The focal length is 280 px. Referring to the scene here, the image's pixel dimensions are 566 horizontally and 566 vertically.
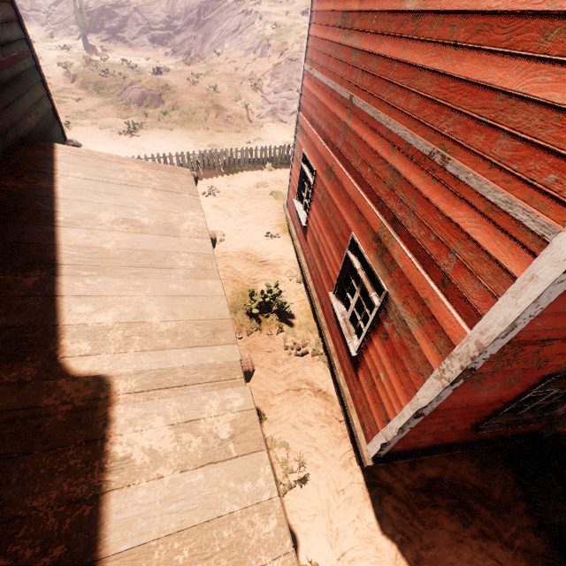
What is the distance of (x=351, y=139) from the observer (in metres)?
4.74

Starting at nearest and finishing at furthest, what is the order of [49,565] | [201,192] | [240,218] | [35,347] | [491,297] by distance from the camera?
[49,565] → [35,347] → [491,297] → [240,218] → [201,192]

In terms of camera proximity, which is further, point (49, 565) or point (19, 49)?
point (19, 49)

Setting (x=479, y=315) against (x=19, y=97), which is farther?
(x=19, y=97)

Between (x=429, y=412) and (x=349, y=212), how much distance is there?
127 inches

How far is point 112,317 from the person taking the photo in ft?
7.64

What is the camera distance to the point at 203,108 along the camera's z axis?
1836cm

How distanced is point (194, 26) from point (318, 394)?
42.1 metres

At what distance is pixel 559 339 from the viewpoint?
254 cm

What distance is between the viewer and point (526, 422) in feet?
13.7

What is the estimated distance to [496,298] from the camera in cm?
226

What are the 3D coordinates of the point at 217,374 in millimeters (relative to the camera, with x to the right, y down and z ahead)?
(-522, 725, 2240)

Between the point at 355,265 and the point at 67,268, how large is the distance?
3792mm

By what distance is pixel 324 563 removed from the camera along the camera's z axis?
418cm

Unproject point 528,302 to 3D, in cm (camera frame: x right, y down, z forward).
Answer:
(173, 14, 199)

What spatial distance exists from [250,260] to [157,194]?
5.17 meters

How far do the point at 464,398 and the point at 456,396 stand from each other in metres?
0.15

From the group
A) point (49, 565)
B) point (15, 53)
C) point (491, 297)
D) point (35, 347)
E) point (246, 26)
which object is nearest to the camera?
point (49, 565)

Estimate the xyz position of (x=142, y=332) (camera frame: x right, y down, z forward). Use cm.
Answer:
(-115, 41, 231)

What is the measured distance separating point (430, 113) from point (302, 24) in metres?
31.1

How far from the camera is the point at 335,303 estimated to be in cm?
556

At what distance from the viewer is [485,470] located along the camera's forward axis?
5.31 metres

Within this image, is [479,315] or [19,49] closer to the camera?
[479,315]
